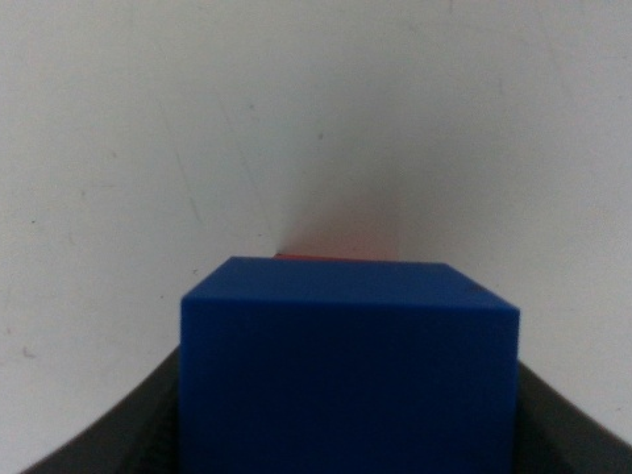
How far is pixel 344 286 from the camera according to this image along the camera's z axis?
110mm

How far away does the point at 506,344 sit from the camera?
0.304 ft

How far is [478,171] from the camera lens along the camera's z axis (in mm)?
234

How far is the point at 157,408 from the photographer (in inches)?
3.55

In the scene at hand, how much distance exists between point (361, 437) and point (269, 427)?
0.046ft

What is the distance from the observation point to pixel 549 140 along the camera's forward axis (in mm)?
236

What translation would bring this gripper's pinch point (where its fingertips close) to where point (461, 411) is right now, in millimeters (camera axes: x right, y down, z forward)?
(19, -6, -27)

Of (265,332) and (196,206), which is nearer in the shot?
(265,332)

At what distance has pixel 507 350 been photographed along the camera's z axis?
0.093 metres

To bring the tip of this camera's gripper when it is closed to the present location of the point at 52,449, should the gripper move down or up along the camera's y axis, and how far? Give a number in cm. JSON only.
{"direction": "down", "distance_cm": 4.7}

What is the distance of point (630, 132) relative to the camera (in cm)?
23.8

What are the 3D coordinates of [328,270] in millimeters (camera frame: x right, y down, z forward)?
(3, 8, 136)

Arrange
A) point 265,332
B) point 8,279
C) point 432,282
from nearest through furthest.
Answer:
point 265,332, point 432,282, point 8,279

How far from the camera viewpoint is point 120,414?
0.088 m

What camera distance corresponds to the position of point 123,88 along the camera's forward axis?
0.735 ft

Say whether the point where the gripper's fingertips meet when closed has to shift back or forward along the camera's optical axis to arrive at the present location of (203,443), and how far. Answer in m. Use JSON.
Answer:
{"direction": "back", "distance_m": 0.028}

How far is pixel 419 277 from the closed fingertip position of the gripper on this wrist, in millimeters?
32

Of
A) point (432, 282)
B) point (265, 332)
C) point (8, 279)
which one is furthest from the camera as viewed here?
point (8, 279)

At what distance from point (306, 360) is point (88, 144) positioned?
6.55 inches

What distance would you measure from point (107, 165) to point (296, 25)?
0.090 metres

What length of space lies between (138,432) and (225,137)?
158mm

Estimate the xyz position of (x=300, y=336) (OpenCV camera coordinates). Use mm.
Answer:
(-2, 15, 89)

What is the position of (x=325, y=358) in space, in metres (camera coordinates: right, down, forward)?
(0.001, 0.018, 0.090)

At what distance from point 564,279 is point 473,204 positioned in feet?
0.149

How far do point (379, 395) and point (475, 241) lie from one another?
0.504ft

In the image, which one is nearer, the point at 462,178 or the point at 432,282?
the point at 432,282
